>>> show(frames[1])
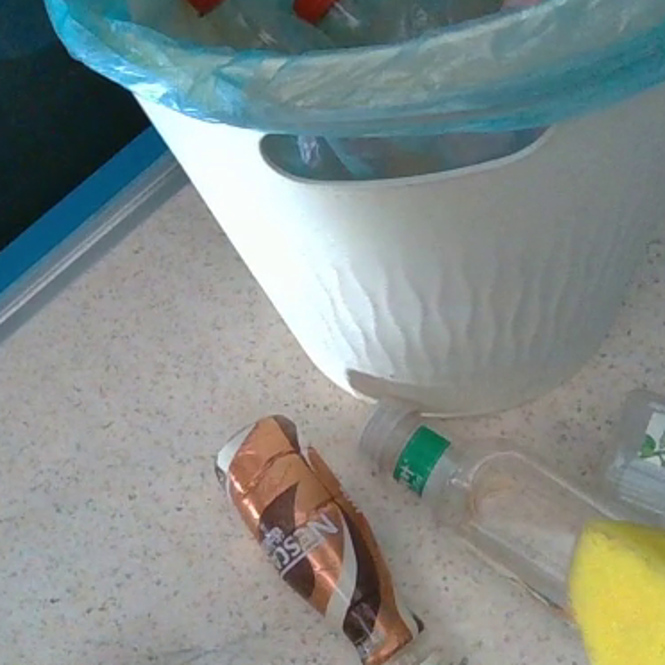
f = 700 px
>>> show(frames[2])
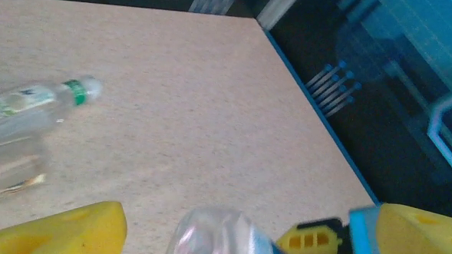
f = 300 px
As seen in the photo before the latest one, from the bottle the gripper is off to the left.
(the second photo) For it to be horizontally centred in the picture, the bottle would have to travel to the right.
